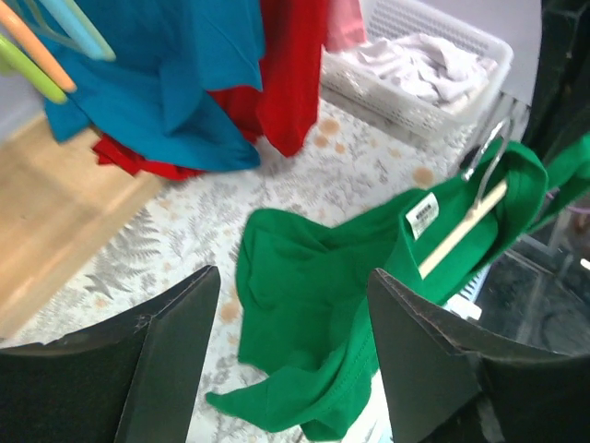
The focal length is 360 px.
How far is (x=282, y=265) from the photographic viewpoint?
560 mm

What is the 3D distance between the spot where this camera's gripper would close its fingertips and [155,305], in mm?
63

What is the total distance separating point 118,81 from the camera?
23.95 inches

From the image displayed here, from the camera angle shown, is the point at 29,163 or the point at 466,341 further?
the point at 29,163

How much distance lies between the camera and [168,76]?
0.556 metres

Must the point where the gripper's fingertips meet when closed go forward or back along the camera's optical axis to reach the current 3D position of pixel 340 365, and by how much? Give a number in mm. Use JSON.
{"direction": "forward", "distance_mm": 74}

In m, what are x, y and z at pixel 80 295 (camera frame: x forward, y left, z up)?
(0.535, 0.327, -0.105)

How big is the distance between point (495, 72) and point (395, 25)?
24.0 cm

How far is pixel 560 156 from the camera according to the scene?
10.93 inches

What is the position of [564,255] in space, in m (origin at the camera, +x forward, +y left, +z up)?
(1.484, -1.120, -0.121)

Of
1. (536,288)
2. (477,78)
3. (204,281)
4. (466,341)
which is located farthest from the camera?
(536,288)

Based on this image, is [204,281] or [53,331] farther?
[53,331]

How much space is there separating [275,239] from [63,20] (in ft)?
1.304

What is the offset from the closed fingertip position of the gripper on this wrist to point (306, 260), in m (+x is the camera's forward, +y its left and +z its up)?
(0.419, -0.018, -0.036)

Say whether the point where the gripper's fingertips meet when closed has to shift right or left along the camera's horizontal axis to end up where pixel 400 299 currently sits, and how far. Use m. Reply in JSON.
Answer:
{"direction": "right", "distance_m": 0.034}

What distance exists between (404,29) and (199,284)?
2.749ft

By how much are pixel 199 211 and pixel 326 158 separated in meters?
0.253

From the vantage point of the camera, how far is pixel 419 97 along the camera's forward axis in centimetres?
67.0

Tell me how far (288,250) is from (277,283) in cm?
5.6

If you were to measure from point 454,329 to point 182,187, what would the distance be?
59.9cm

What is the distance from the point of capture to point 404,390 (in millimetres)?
96

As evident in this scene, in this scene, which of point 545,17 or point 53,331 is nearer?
point 545,17

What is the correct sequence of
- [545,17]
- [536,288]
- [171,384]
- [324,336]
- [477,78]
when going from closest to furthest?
[171,384] → [545,17] → [324,336] → [477,78] → [536,288]

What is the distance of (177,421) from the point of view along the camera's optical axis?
0.099 metres

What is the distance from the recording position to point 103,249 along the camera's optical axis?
1.865 ft

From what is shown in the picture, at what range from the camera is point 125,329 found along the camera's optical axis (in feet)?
0.260

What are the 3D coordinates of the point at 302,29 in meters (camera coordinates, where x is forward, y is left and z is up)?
(0.416, -0.006, 0.230)
